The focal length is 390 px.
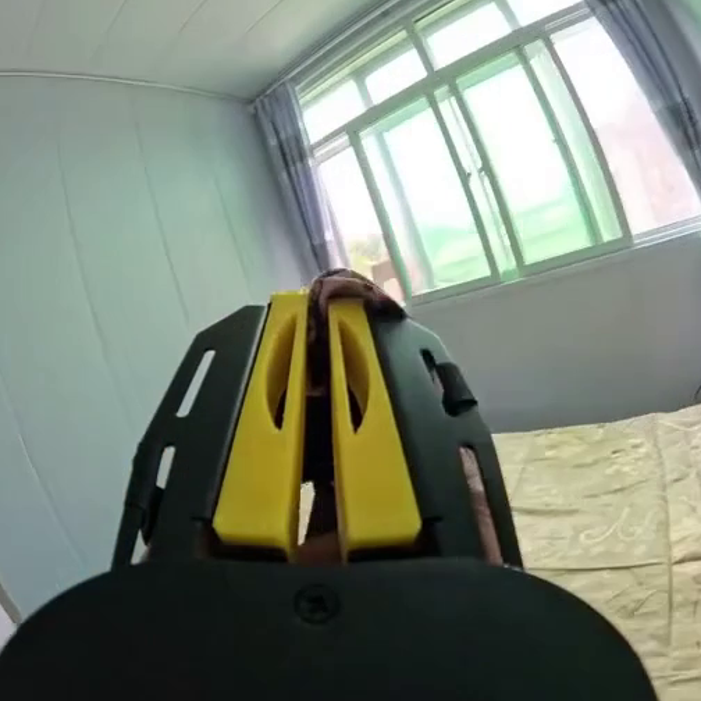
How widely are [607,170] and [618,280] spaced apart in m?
0.657

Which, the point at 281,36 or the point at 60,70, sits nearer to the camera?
the point at 60,70

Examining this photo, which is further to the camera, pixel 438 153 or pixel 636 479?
pixel 438 153

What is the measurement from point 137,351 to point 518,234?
2524mm

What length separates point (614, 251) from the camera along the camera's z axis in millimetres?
1946

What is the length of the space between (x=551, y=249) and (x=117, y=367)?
108.69 inches

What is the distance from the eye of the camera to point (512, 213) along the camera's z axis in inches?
90.77

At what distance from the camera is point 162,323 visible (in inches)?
90.14

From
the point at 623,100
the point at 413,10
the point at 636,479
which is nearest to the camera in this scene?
the point at 636,479

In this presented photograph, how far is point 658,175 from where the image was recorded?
5.570 feet

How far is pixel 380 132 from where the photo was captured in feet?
8.944

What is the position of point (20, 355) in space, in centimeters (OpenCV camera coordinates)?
(-175.1, 7.1, 160.1)

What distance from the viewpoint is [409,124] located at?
256.7cm

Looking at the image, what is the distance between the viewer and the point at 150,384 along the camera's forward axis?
217.4 centimetres

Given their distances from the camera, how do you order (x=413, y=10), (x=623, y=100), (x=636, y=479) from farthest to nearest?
1. (x=413, y=10)
2. (x=623, y=100)
3. (x=636, y=479)

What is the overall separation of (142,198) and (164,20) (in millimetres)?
1236

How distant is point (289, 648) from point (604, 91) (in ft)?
9.002

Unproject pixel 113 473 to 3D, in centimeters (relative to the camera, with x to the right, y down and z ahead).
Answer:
(-133.7, 73.4, 190.9)

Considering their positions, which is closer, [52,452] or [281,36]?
[52,452]

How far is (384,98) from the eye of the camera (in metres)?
2.589

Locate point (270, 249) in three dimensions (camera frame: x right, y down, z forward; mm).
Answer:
(-655, -824, 3052)

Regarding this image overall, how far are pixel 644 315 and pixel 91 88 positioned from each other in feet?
12.858

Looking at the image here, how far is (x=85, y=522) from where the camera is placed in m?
1.727
